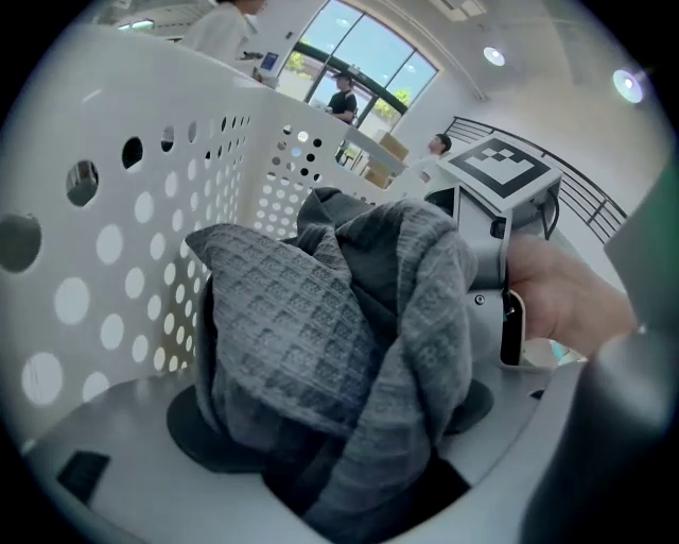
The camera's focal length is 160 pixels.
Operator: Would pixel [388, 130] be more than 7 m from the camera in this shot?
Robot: No
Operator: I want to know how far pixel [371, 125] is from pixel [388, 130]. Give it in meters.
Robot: 0.515 m
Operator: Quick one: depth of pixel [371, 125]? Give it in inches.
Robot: 140.3 in
